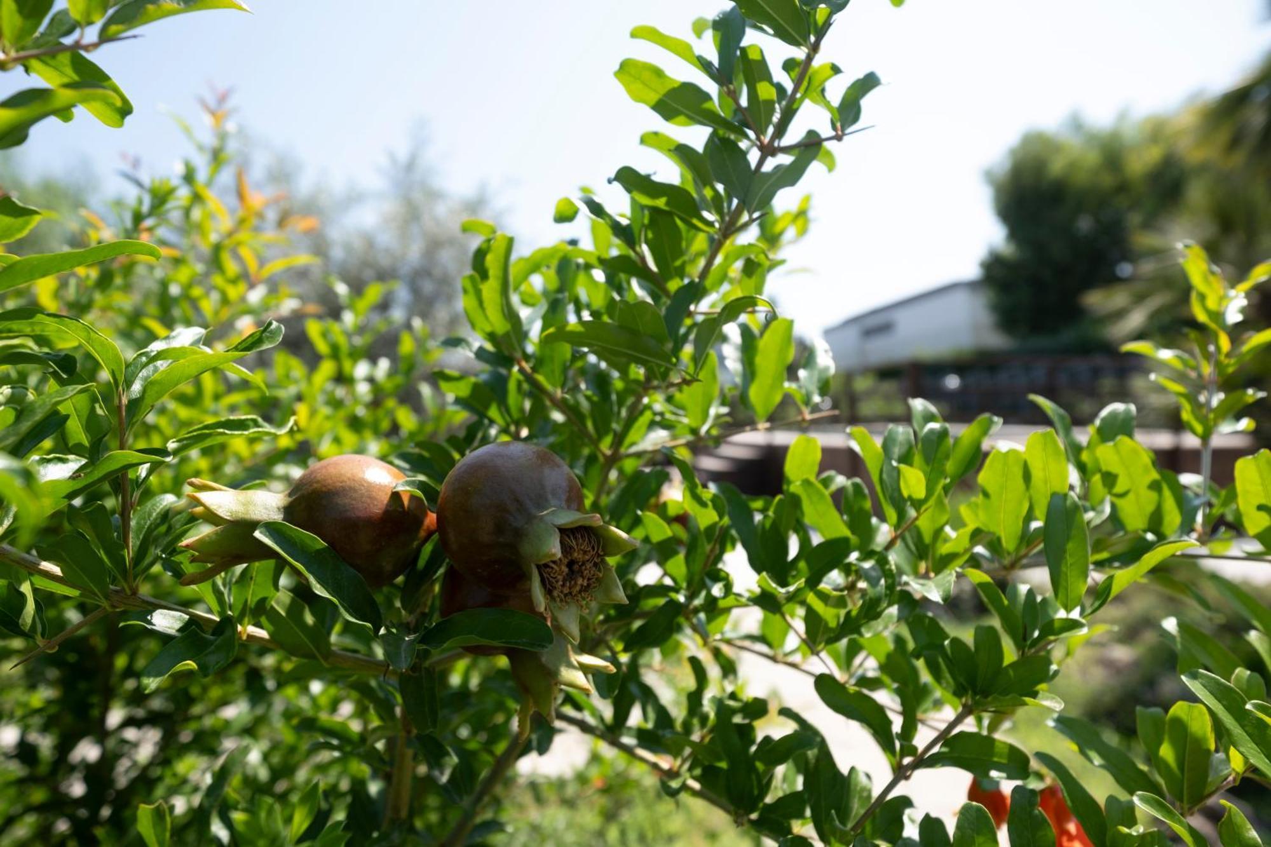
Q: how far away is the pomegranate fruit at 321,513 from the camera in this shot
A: About 32.0 cm.
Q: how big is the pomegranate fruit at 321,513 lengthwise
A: About 8.6 cm.
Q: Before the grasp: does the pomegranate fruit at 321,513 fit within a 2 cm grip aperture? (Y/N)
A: N.
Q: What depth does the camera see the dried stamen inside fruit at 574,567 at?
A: About 32.7 cm.
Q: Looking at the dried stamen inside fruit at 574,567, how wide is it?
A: About 2.1 cm.
